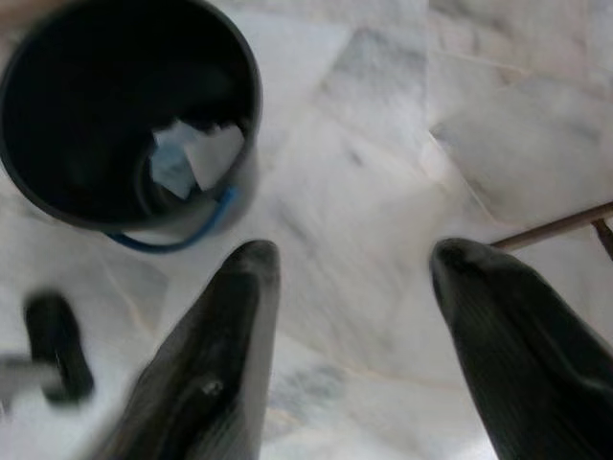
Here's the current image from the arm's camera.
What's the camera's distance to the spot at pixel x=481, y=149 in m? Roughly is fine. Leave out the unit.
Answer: 0.72
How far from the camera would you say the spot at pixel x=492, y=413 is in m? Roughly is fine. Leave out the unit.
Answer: 0.07
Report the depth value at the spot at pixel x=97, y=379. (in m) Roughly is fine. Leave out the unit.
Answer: 0.64
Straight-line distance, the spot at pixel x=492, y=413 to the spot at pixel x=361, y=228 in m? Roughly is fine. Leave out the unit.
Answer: 0.62
